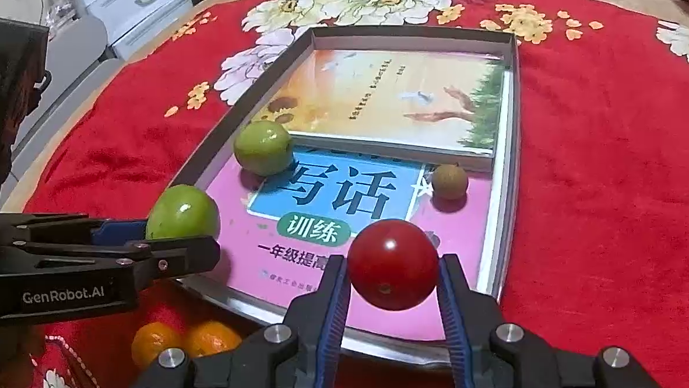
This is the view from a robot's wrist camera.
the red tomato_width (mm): 29
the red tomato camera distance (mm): 106
